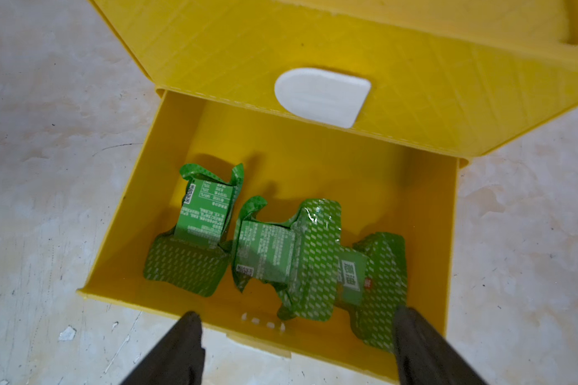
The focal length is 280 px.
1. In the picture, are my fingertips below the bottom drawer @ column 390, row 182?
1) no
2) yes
2)
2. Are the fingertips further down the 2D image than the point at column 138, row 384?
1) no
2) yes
1)
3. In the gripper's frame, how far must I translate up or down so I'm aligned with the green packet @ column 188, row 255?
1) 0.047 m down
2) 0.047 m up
1)
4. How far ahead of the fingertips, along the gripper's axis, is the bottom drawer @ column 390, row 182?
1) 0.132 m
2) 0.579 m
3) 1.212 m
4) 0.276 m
1)
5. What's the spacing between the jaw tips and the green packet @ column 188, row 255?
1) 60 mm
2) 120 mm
2)
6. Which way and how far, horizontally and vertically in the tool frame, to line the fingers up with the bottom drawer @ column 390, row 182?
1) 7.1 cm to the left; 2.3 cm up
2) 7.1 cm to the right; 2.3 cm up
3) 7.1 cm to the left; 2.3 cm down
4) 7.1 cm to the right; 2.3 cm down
4)
